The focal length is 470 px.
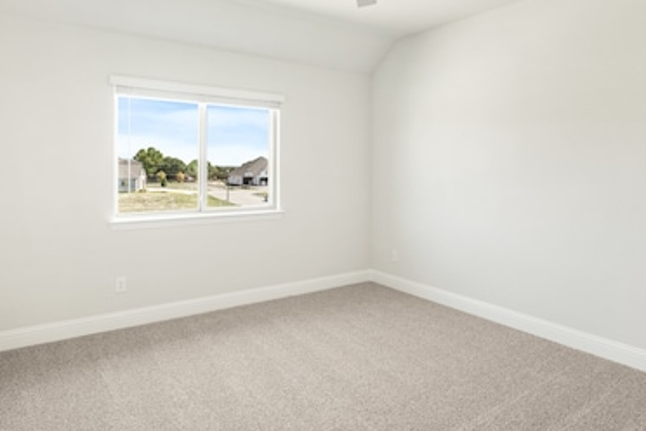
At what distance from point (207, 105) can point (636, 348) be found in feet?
12.9

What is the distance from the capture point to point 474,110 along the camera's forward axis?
13.3 ft

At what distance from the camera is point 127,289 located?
412 cm

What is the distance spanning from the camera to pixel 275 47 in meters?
4.42

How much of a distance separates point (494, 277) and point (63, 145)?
11.9 feet

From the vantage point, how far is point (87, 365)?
11.2 ft

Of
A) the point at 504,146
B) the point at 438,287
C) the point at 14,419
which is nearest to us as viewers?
the point at 14,419

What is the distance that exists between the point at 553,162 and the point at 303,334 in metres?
2.38

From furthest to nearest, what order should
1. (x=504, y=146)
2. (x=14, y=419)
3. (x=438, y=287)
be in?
(x=438, y=287), (x=504, y=146), (x=14, y=419)

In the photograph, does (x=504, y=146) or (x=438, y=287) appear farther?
(x=438, y=287)

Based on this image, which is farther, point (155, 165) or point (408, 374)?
point (155, 165)

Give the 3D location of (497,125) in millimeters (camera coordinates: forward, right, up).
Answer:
(3862, 1526, 781)

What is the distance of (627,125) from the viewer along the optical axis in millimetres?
2980

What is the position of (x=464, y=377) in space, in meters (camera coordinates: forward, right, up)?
(3.06, 0.92, -1.02)

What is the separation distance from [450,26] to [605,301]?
8.88 ft

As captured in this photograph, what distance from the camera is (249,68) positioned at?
4.46 meters

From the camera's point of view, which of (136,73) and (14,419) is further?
(136,73)

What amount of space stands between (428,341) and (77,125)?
10.4 ft

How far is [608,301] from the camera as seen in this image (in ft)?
10.5

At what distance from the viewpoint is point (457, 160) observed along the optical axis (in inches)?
168

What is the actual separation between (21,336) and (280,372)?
6.43ft

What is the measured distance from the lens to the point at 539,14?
3.40m

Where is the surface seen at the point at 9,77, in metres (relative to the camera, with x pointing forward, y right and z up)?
(3.53, -2.25, 1.02)
